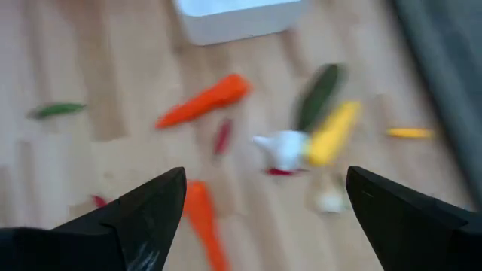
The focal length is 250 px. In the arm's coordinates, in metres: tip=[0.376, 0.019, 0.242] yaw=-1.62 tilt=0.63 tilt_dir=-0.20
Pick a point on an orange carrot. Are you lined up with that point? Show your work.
Orange carrot: at (203, 102)
Going straight down, the gripper lands at: (232, 195)
Error right in the image ~ -0.044 m
Error up in the image ~ 0.127 m
Image right, in the arm's axes = (cos(yaw), sin(yaw)) = (cos(-1.62), sin(-1.62)) = (-0.049, -0.999)
Image up, in the arm's axes = (-sin(yaw), cos(yaw)) = (0.999, -0.049)
Move = error right * image right + error up * image up = -0.044 * (-0.049, -0.999) + 0.127 * (0.999, -0.049) = (0.129, 0.038) m
Target = tip + move = (0.376, 0.019) + (0.129, 0.038) = (0.505, 0.057) m
Length of the move = sqrt(0.129**2 + 0.038**2) = 0.134 m
Lined up (within 0.02 m)? 0.134 >= 0.02, so no
